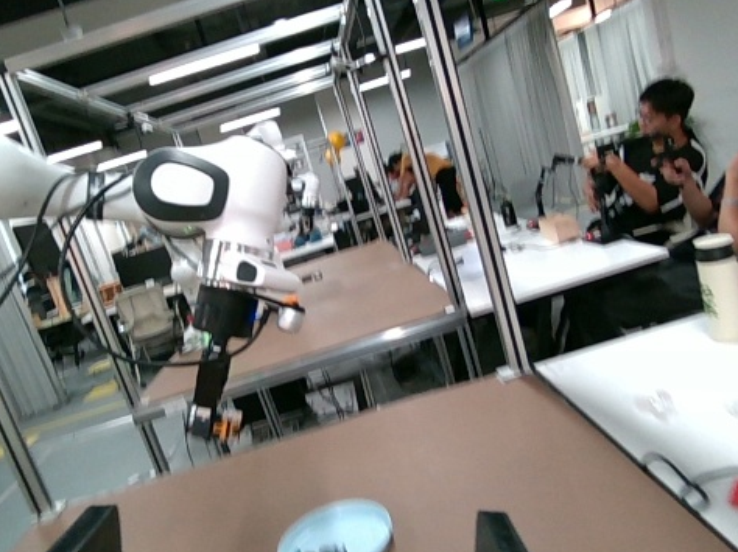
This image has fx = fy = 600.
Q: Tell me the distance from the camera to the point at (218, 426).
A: approximately 815 mm
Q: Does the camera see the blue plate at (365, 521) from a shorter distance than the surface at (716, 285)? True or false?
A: true
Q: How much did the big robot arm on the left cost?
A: I can't tell the robot arm's price from a photo.
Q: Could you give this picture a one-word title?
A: Robotics
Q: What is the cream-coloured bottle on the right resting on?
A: The cream-coloured bottle is standing on a white table.
